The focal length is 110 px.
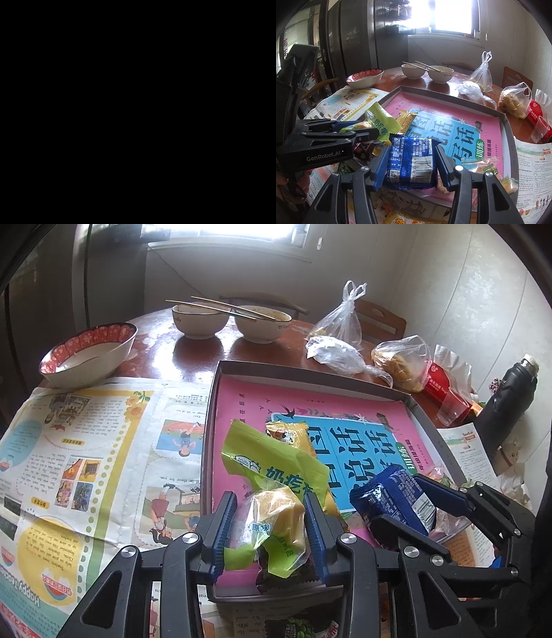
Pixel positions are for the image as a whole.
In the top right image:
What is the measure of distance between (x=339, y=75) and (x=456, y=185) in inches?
59.82

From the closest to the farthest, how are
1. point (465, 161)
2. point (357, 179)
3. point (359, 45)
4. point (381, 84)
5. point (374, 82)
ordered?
point (357, 179), point (465, 161), point (374, 82), point (381, 84), point (359, 45)

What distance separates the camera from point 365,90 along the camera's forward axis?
369 mm

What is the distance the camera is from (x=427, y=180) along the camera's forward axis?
0.09 metres

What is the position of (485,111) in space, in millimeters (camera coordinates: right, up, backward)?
(183, 22, -219)

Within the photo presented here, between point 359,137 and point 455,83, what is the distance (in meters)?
0.44

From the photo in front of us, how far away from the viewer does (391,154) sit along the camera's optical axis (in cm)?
11.4

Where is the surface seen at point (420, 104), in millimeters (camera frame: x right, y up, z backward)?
(19, 40, -268)

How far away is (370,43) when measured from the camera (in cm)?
63.3

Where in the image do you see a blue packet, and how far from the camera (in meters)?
(412,162), 0.105 meters

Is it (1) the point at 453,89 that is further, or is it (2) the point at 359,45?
(2) the point at 359,45

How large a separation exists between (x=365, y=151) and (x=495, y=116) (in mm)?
294

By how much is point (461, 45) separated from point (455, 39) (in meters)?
0.10

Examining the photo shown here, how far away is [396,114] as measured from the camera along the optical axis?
0.24 meters

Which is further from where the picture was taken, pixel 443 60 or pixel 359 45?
pixel 443 60

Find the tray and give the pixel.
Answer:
(508, 131)

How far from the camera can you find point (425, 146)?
0.12 m

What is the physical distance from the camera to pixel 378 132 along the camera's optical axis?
0.15m

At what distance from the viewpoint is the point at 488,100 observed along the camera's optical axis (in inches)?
9.49
